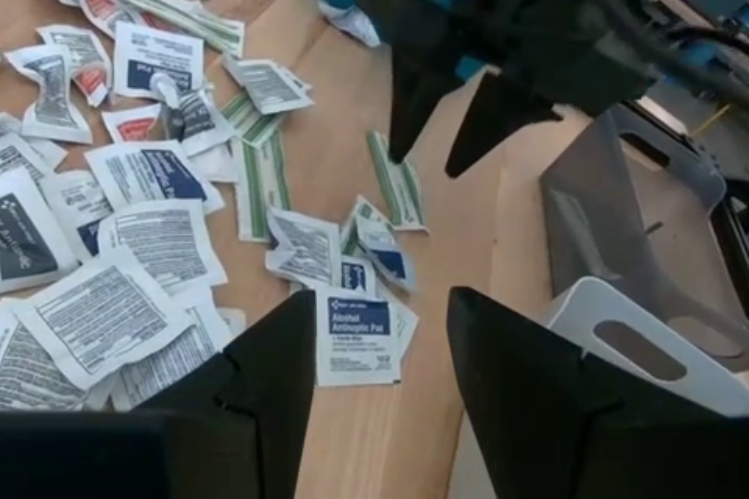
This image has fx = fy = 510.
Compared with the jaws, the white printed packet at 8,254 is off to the left.
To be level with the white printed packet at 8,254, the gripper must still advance 8.7 centimeters.
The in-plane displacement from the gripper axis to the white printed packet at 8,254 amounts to 14.1 centimeters to the left and 2.7 centimeters down.
